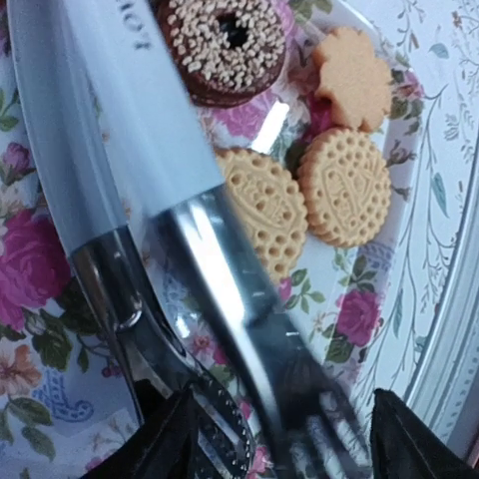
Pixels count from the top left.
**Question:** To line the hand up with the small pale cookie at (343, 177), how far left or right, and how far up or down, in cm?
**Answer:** Right 2.2 centimeters, then up 5.3 centimeters.

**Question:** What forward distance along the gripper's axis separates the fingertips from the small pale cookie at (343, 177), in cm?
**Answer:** Approximately 6.0 centimeters.

